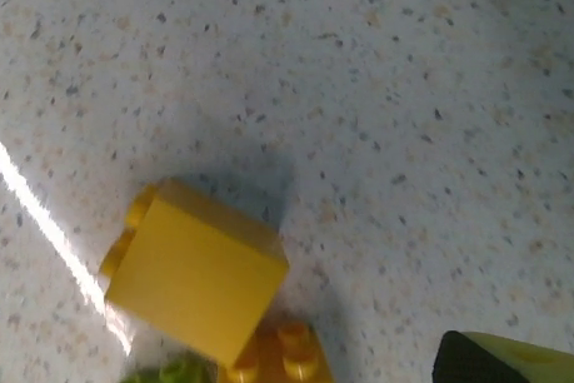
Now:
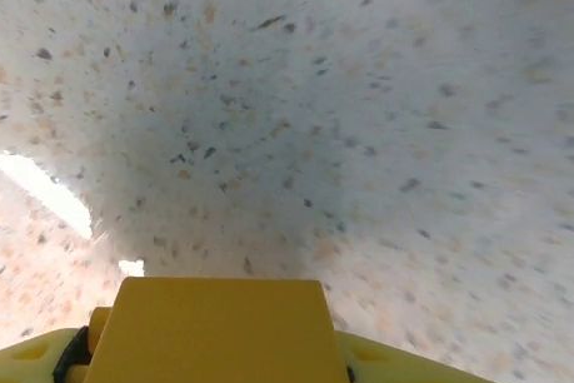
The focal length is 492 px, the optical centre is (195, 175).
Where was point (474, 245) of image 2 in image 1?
[437, 238]
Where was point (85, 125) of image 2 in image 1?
[175, 76]
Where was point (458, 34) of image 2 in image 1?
[453, 76]
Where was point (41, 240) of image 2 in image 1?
[114, 157]
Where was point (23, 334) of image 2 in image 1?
[73, 231]
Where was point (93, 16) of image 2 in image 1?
[204, 0]
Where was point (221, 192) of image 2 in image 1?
[261, 151]
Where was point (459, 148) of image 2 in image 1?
[439, 159]
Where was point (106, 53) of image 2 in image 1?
[206, 28]
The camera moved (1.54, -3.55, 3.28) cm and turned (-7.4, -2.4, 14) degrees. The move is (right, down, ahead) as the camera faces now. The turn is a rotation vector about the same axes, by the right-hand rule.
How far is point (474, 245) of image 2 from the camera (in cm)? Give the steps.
Same point in image 1: (437, 238)
Lens distortion: small
With the camera's turn undone = (437, 238) rotated by (7.4, 2.4, -14) degrees = (463, 111)
Parallax in y = 111 − 245 = -134 px
Pixels from centre = 111 − 175 = -64 px
Depth = (focal length × move down − pixels from centre × move ahead) ÷ parallax = (492 × (-3.55) − (-64) × 3.28) ÷ (-134) = (-1746.6 − (-209.92)) ÷ (-134) = -1536.68 ÷ (-134) = 11.5 cm
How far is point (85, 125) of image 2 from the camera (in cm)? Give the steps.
Same point in image 1: (175, 76)
Lens distortion: small
With the camera's turn undone = (175, 76) rotated by (7.4, 2.4, -14) degrees = (163, 14)
Parallax in y = 14 − 125 = -111 px
Pixels from centre = 14 − 175 = -161 px
Depth = (focal length × move down − pixels from centre × move ahead) ÷ parallax = (492 × (-3.55) − (-161) × 3.28) ÷ (-111) = (-1746.6 − (-528.08)) ÷ (-111) = -1218.52 ÷ (-111) = 11.0 cm
